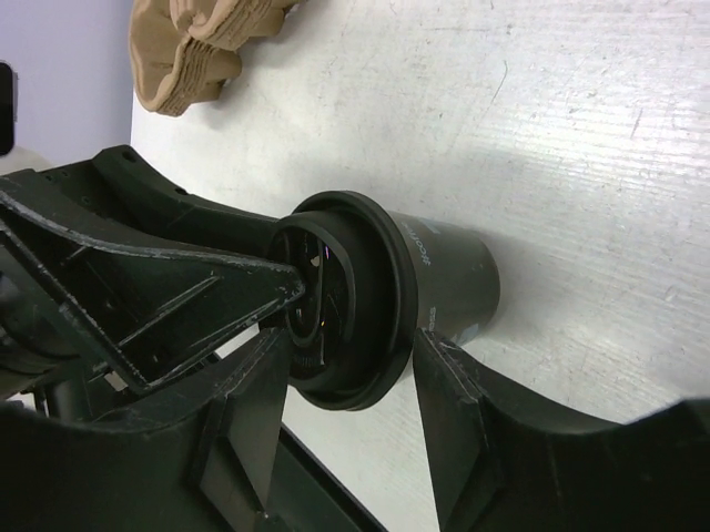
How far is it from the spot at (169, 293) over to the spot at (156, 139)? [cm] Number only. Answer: 42.9
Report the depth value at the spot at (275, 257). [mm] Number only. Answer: 188
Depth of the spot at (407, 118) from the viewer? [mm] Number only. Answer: 265
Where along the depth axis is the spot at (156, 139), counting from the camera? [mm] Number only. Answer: 539
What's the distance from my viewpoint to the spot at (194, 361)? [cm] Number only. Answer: 18.2
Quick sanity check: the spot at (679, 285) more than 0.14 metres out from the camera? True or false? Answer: true
